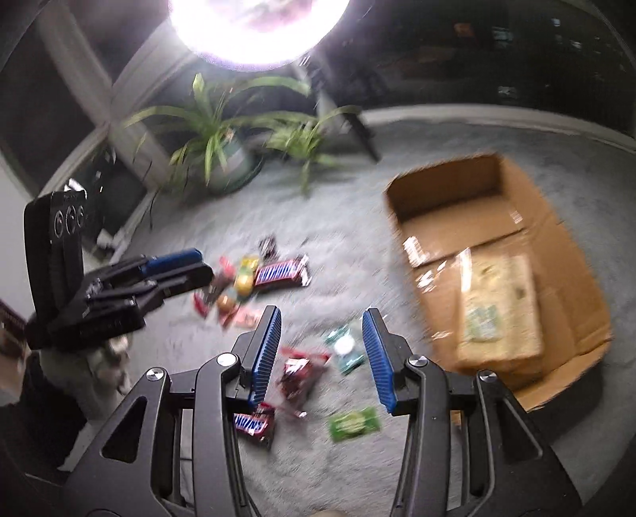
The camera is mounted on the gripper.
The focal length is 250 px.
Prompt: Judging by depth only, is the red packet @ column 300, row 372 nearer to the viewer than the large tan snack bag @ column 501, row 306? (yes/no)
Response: no

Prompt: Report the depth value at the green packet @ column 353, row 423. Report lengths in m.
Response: roughly 0.187m

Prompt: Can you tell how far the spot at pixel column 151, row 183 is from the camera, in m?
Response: roughly 0.774m

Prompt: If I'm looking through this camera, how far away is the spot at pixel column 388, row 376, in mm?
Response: roughly 70mm

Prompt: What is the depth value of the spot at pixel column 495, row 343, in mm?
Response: roughly 149mm

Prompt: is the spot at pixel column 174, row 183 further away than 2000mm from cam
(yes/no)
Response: no

